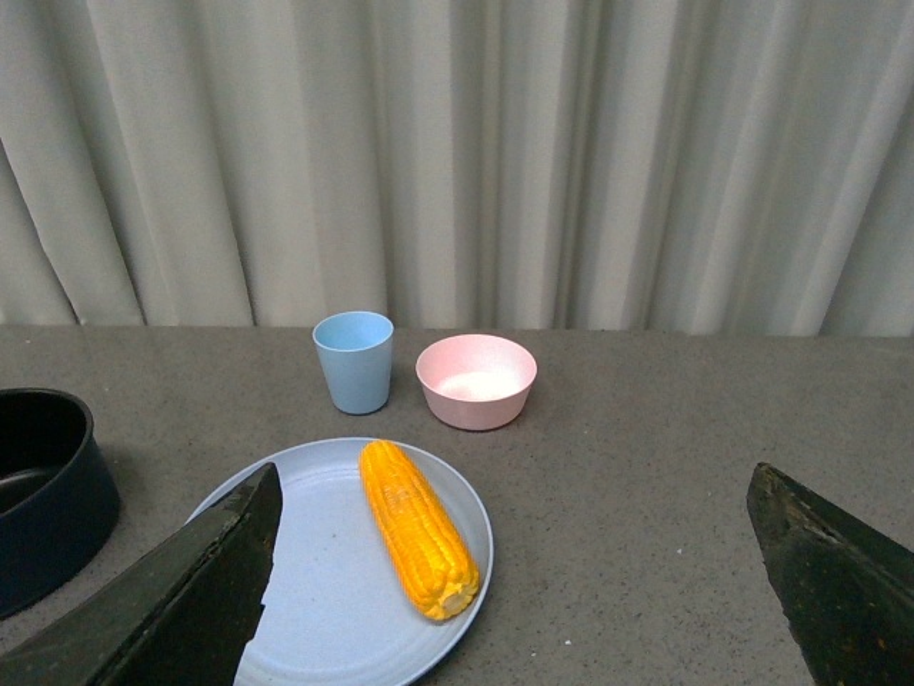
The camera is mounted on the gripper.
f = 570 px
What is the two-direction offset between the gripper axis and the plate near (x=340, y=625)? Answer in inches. 3.4 inches left, then 10.8 inches down.
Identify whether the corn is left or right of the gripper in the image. Left.
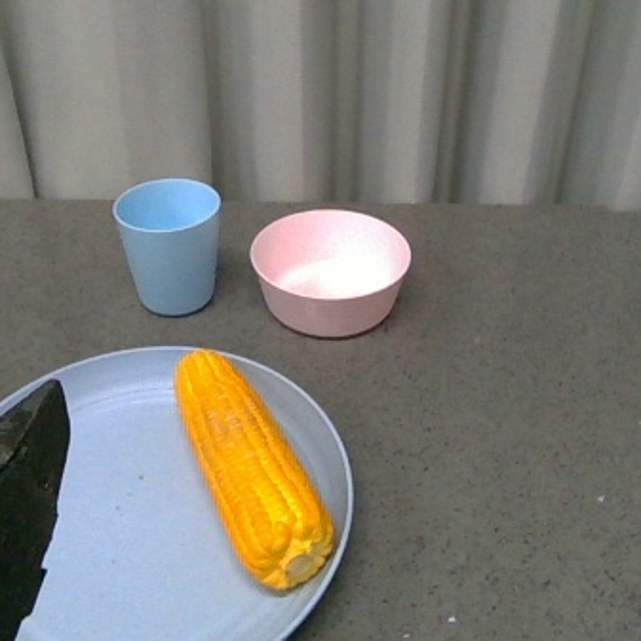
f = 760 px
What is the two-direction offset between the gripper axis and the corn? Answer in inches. 1.0 inches left, then 8.9 inches down.
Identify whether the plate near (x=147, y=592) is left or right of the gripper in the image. Left.
